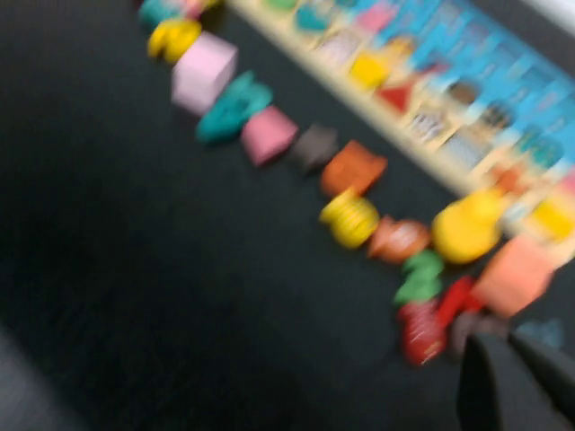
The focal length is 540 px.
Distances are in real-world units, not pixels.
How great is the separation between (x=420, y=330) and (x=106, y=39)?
0.347 meters

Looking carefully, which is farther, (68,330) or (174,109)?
(174,109)

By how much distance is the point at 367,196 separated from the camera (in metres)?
0.439

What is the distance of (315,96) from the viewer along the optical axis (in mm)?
477

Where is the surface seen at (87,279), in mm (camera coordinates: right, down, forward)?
(-129, 39, 366)

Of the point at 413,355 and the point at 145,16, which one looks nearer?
the point at 413,355

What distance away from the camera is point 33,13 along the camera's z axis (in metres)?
0.466

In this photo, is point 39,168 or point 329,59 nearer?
point 39,168

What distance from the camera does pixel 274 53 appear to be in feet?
1.613

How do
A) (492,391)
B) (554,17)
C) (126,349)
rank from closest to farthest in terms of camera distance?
(492,391), (126,349), (554,17)

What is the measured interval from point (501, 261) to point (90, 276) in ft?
0.951

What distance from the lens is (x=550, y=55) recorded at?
1.800 ft

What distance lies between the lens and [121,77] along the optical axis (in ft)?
1.468

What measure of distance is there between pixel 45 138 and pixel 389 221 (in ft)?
0.891

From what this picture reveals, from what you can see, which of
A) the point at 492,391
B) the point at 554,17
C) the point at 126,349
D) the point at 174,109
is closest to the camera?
the point at 492,391

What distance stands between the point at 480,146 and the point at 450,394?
0.221 metres

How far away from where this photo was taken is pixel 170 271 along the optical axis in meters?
0.377

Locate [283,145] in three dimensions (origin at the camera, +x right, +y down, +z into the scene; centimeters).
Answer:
(0.2, -6.1, 43.8)

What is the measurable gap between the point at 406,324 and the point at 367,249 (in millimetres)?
62

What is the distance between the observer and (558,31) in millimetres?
568

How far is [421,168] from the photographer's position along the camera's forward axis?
1.510ft

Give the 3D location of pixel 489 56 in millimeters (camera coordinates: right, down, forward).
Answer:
(203, -162, 534)

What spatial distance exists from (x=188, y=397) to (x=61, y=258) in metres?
0.128
